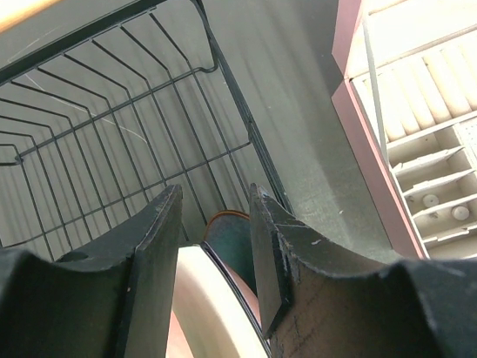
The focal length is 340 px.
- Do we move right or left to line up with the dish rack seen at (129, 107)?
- left
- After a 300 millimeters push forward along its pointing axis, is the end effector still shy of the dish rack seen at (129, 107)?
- nope
